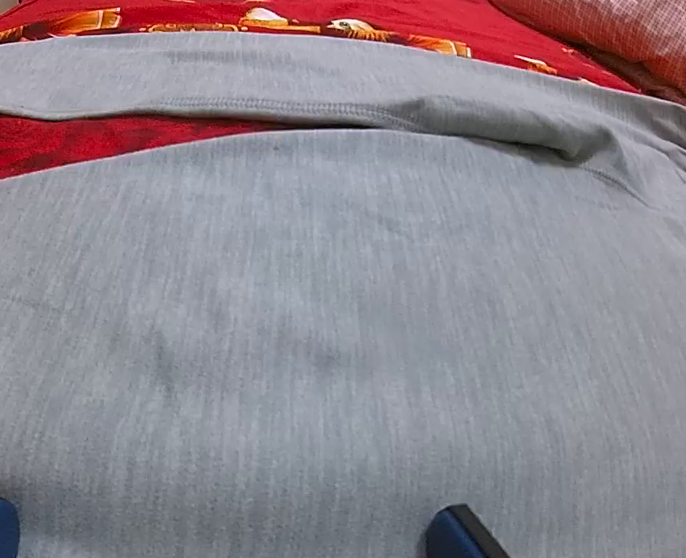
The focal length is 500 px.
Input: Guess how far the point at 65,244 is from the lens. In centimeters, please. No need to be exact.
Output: Estimated at 14 centimeters.
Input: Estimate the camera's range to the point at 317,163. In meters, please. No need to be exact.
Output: Around 0.18 meters.
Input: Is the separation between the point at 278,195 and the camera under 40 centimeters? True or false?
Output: True.
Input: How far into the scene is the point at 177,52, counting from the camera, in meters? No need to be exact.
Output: Somewhere near 0.29 meters.
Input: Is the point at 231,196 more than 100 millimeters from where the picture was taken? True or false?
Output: True.
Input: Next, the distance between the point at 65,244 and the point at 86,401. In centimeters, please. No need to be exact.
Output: 6 centimeters or so.
